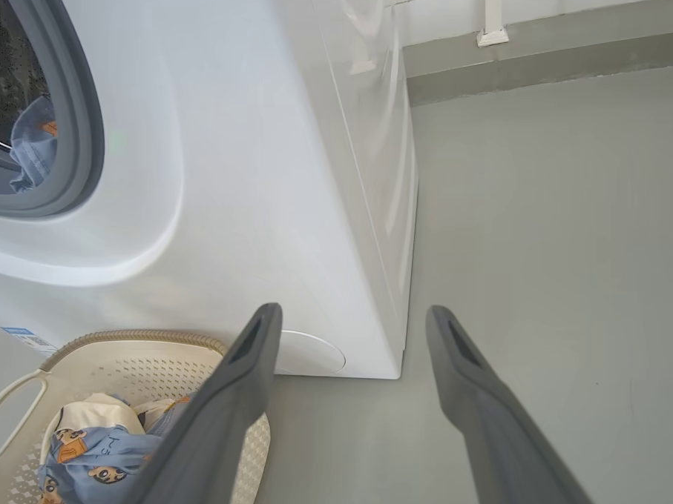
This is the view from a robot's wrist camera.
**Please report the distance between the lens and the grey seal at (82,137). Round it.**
Around 26 cm

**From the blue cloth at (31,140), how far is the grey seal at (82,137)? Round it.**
Around 10 cm

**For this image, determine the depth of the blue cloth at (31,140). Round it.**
Around 31 cm

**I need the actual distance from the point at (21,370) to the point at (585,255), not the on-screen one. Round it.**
Around 92 cm

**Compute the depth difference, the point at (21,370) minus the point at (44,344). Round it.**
Around 11 cm

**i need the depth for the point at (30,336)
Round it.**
Around 52 cm

